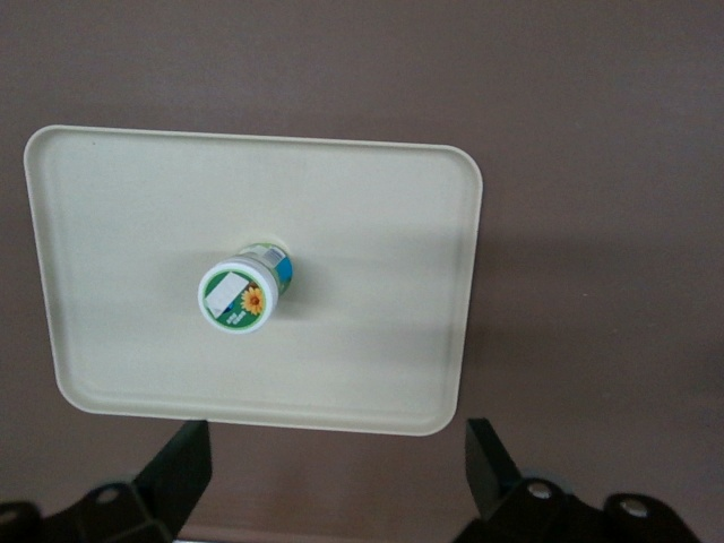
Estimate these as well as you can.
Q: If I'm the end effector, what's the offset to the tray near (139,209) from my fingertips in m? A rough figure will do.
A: left: 0.19m / up: 0.08m / forward: 0.24m
